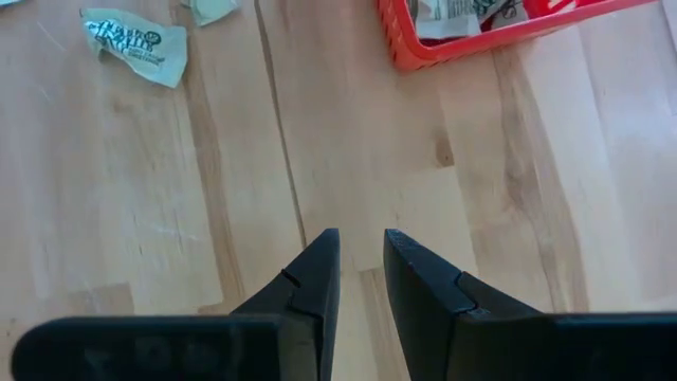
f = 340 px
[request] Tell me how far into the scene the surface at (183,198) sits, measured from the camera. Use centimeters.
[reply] Its depth is about 17.3 centimeters.
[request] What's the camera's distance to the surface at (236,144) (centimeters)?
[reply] Around 17.6 centimeters.
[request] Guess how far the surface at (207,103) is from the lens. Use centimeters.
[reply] Around 17.6 centimeters.
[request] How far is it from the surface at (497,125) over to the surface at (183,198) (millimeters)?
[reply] Estimated: 169 millimeters.
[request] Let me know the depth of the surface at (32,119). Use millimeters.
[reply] Looks like 169 millimeters.
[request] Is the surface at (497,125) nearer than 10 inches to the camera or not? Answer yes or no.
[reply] Yes
